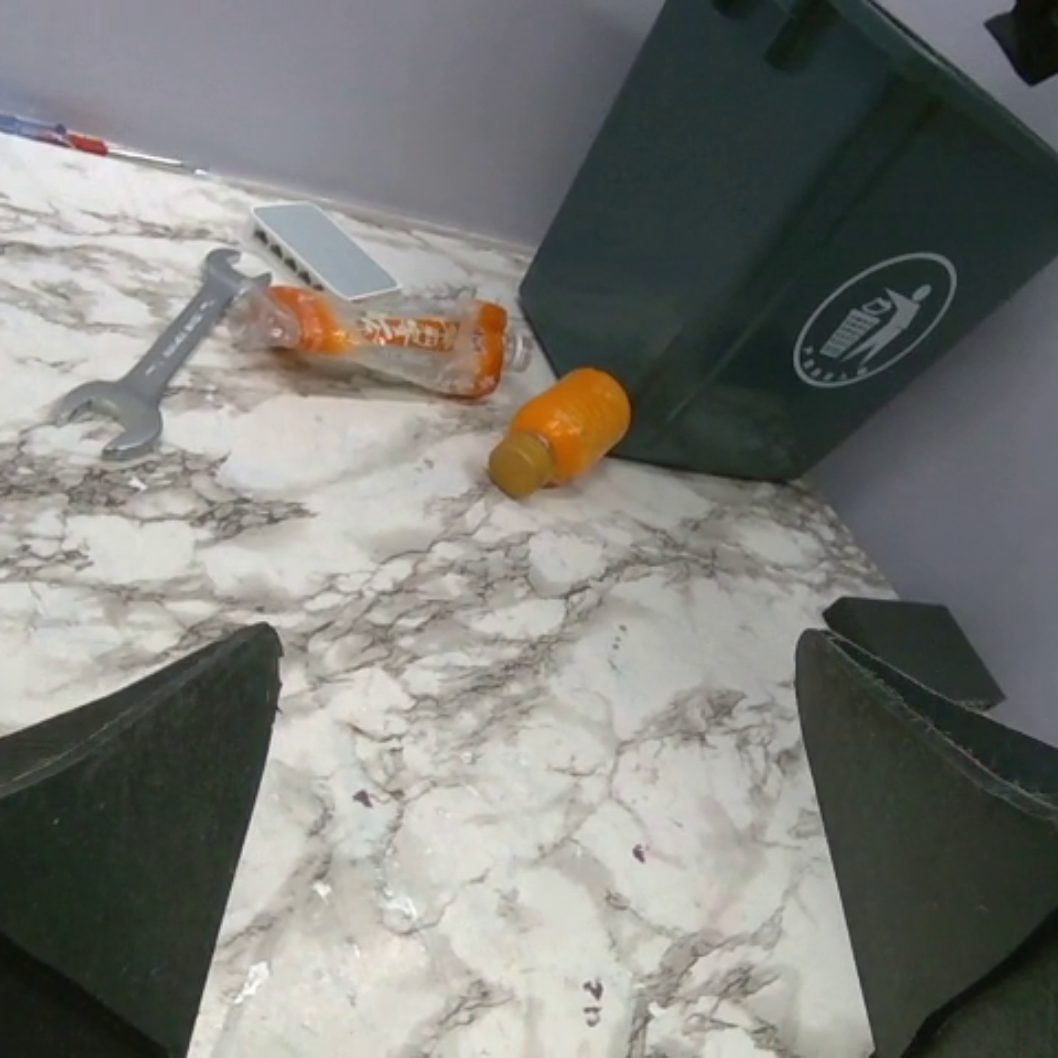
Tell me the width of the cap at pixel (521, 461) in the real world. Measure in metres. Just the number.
0.045
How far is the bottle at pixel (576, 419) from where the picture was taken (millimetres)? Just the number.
597
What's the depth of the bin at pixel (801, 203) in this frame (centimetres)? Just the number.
53.2
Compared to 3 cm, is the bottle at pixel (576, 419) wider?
Yes
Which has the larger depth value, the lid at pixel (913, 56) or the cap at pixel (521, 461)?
cap
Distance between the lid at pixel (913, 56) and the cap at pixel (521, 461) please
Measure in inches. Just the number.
12.7
